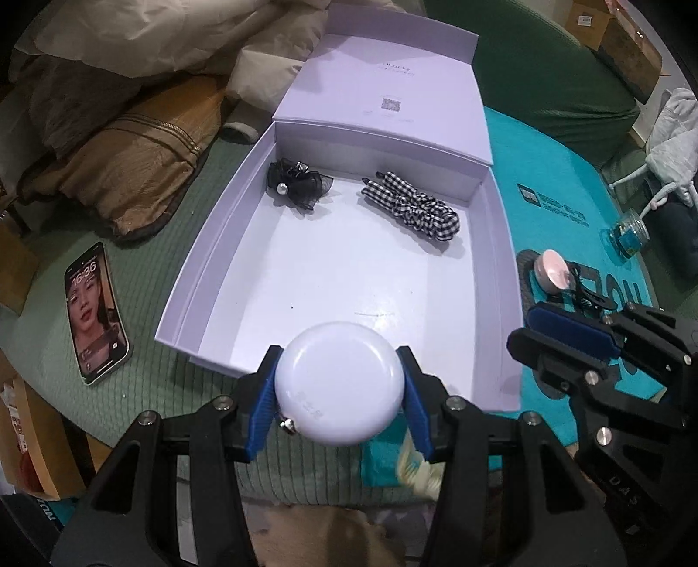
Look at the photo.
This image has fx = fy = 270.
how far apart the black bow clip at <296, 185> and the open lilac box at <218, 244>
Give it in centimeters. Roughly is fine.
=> about 9 cm
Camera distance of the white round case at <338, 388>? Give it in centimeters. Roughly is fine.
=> about 10 cm
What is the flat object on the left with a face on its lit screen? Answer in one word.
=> Phone
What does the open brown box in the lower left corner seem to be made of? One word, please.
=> Cardboard
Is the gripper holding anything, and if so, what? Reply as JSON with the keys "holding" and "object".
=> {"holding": true, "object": "white round case"}
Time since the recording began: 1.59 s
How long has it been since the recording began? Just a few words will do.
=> 1.59 seconds
